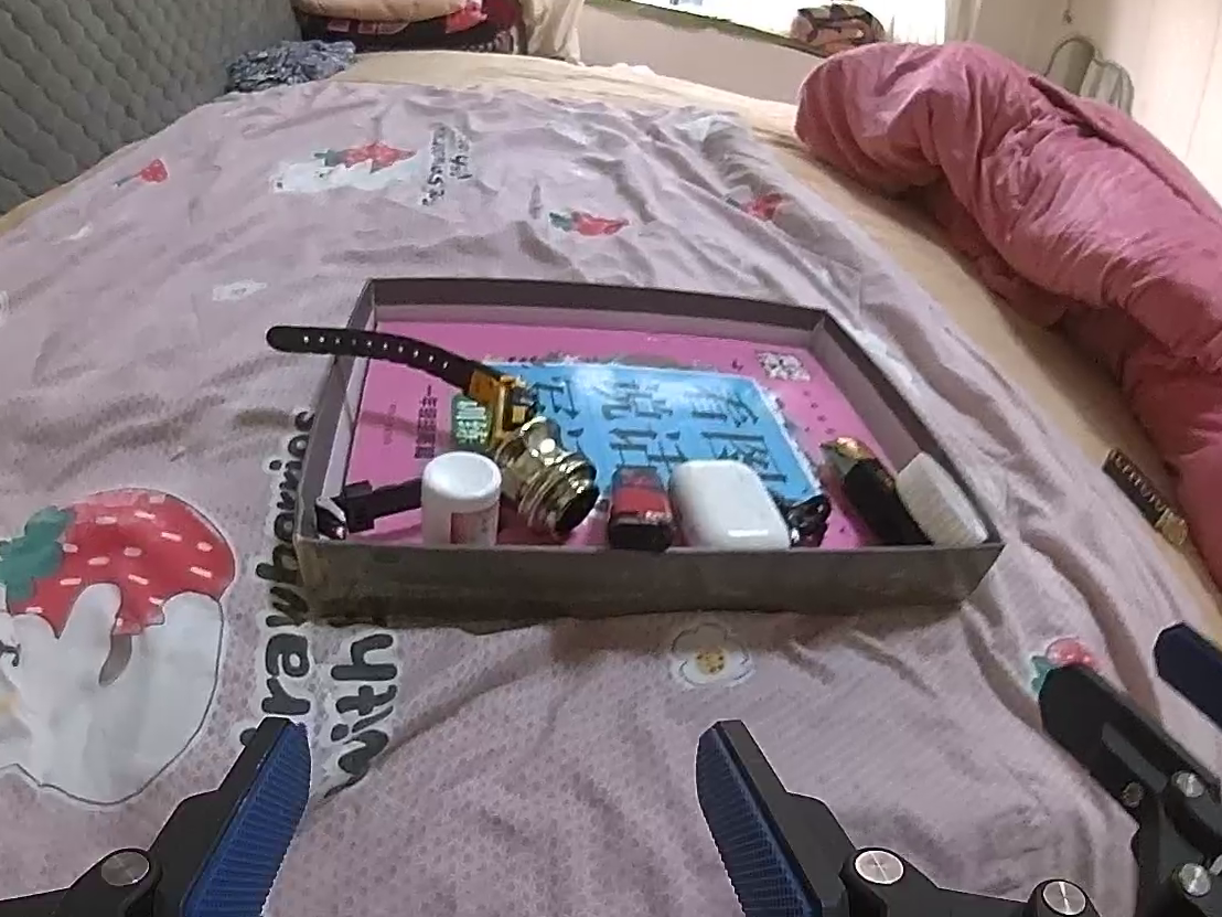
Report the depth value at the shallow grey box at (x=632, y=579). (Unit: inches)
9.6 in.
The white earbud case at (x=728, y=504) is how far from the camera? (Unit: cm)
26.6 cm.
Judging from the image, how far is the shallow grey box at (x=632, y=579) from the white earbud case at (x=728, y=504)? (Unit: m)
0.058 m.
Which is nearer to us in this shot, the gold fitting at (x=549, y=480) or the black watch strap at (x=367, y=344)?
The gold fitting.
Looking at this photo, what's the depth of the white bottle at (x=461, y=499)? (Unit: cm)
22.3 cm.
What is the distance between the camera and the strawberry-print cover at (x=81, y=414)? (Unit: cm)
30.6 cm.
